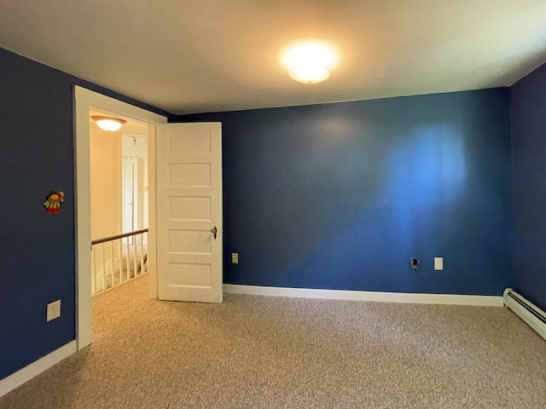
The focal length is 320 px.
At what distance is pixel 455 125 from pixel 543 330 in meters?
1.95

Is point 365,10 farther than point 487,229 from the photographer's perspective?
No

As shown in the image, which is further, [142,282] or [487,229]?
[142,282]

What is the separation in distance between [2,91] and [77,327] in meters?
1.74

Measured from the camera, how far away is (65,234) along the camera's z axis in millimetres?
2387

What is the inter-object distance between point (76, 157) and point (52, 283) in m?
0.95

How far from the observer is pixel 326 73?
226cm

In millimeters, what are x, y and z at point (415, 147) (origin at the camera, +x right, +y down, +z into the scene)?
(1478, -590, 3314)

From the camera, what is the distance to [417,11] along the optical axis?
1.63m

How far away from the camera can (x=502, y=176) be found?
3.15 meters

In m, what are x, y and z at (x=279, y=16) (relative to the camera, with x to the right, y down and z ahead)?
(0.03, -0.98, 1.66)

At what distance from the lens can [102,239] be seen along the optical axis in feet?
13.3

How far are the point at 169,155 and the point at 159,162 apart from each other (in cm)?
13

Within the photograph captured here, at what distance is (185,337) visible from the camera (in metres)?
2.66

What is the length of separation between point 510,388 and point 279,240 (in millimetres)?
2329

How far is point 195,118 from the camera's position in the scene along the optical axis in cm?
389

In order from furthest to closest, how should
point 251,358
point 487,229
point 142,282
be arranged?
point 142,282, point 487,229, point 251,358

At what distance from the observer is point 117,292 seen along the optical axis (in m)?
3.84

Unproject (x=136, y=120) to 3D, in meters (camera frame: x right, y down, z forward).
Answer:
(-1.38, -0.85, 3.21)

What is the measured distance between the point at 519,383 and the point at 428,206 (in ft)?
5.64

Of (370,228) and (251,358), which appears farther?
(370,228)

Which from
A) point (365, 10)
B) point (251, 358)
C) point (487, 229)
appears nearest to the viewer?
point (365, 10)

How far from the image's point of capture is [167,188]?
3514 millimetres
